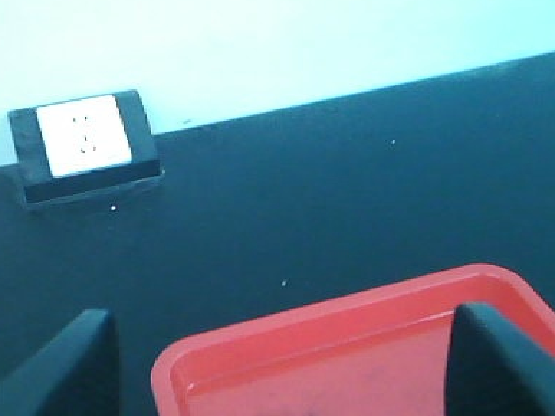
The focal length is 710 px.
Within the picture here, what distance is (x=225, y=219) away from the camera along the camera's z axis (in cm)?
75.7

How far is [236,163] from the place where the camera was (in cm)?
84.1

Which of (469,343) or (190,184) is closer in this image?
(469,343)

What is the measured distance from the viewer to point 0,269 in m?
0.700

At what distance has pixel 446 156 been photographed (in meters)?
0.847

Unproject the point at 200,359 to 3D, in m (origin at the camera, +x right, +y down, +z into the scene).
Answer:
(-0.060, 0.119, 0.572)

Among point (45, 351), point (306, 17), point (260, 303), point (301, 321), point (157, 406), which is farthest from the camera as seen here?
point (306, 17)

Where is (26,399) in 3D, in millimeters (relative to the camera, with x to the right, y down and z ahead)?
(-30, 23, 88)

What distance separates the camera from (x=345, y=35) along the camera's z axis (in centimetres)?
91.5

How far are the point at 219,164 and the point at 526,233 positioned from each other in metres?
0.350

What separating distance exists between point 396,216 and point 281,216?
122 millimetres

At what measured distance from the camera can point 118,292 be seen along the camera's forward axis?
0.671m

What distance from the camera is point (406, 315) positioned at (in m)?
0.625

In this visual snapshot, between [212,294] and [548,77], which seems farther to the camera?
[548,77]

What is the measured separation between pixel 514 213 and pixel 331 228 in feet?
0.646

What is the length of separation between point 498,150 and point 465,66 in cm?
21.3

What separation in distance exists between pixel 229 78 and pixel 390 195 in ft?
0.845

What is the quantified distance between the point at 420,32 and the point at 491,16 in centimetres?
11.3

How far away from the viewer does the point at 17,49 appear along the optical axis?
2.532 ft

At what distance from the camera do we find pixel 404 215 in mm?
759

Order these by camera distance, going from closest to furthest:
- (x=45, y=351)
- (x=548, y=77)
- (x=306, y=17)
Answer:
(x=45, y=351) < (x=306, y=17) < (x=548, y=77)

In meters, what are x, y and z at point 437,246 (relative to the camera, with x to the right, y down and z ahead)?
(0.162, 0.039, 0.716)
